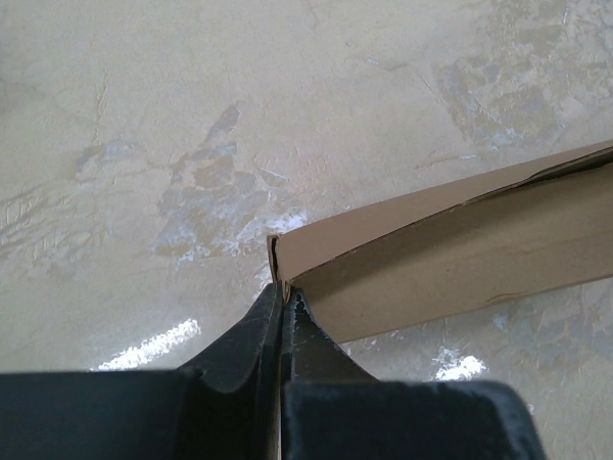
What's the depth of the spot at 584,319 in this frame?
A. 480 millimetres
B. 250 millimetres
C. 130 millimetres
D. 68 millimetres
B

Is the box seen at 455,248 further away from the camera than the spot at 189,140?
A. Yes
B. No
B

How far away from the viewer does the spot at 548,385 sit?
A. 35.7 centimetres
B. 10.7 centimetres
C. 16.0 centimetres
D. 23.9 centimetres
D

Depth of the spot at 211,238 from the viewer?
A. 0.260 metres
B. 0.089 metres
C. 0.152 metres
A

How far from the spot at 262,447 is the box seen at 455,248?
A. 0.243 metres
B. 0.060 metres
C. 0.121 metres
C

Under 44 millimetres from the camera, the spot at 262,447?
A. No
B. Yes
A

